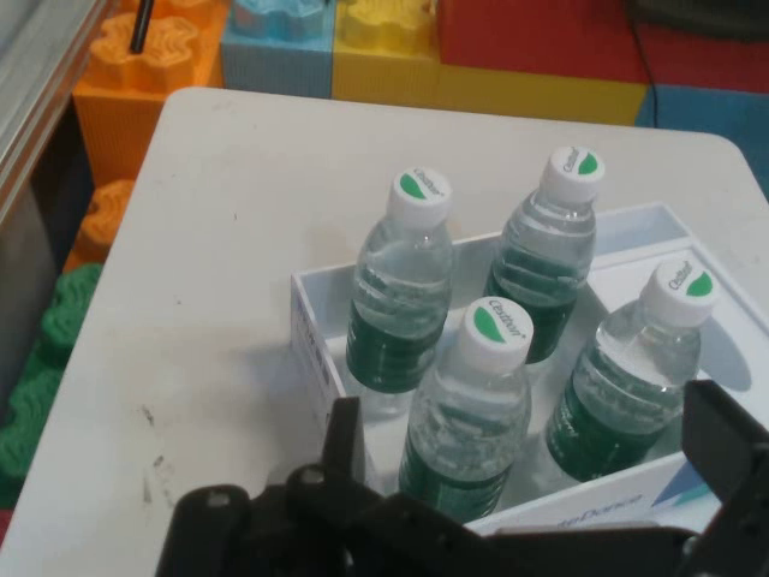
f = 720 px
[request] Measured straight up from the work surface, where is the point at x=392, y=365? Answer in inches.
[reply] 2.6
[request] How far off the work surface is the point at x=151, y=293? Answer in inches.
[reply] 0.0
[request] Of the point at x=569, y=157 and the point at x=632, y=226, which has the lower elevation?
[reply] point at x=632, y=226
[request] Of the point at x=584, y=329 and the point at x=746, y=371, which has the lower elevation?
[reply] point at x=584, y=329
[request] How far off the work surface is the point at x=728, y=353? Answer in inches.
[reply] 2.8
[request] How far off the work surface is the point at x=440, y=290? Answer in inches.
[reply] 5.0
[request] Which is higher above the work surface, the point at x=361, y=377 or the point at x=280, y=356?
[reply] point at x=361, y=377
